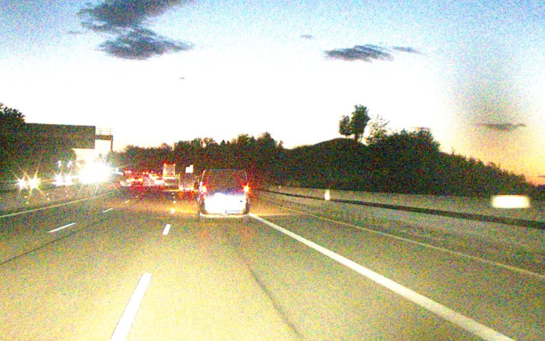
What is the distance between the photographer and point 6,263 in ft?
54.6

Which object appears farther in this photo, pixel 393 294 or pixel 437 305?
pixel 393 294

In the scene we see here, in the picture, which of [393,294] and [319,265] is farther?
[319,265]

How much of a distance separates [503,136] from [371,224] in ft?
42.6

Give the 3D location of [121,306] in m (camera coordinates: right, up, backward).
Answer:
(-1.89, -1.62, -11.02)

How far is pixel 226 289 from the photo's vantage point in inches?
516

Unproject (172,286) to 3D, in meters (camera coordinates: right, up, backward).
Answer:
(-1.51, -1.67, -13.36)

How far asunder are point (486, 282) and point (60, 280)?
6.79 m

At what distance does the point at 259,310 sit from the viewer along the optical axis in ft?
35.7

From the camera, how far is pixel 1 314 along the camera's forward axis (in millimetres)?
10228

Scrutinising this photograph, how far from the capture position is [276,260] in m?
18.0

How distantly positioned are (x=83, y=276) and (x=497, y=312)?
673 centimetres

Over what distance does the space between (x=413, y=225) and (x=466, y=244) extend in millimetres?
8838

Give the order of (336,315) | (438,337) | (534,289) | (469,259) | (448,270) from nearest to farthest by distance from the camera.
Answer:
(438,337), (336,315), (534,289), (448,270), (469,259)

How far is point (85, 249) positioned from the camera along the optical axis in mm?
20183

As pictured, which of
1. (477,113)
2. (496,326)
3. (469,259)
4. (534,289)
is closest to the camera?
(496,326)

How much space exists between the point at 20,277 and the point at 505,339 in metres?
8.21

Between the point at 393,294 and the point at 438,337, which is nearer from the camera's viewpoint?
the point at 438,337

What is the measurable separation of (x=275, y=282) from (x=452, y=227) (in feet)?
31.4

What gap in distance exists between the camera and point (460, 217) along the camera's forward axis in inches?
862

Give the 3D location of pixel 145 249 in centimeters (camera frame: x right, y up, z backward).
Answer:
(-293, -175, -2044)

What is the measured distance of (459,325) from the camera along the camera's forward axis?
1000 cm

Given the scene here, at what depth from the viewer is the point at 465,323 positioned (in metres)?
10.2
